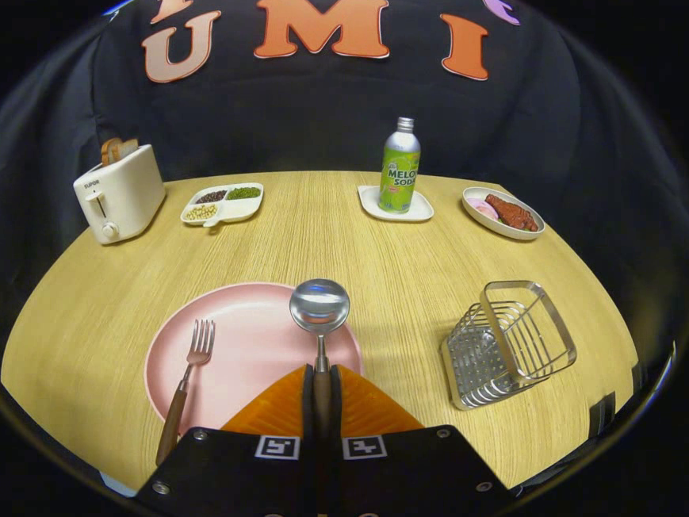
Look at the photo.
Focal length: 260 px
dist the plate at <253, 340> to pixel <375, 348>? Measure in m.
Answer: 0.121
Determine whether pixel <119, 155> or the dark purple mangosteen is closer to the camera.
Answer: can't see any dark purple mangosteen
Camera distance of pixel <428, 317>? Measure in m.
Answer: 0.273
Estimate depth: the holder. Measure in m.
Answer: 0.136
